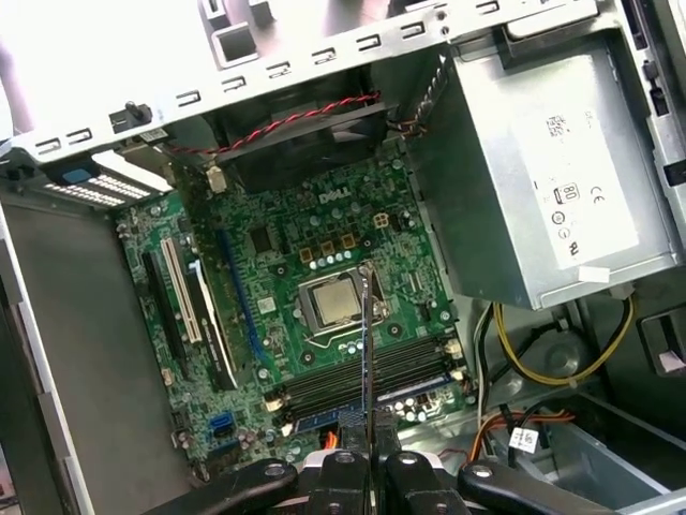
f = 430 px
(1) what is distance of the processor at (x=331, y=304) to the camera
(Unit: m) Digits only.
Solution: 0.346
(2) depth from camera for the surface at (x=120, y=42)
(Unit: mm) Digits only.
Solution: 368
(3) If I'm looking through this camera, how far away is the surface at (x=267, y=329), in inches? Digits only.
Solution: 13.8
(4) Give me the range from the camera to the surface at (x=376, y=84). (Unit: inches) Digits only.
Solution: 9.3
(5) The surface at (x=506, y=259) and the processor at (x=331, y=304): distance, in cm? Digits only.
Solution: 15.8
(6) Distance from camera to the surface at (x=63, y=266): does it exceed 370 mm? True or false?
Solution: False.
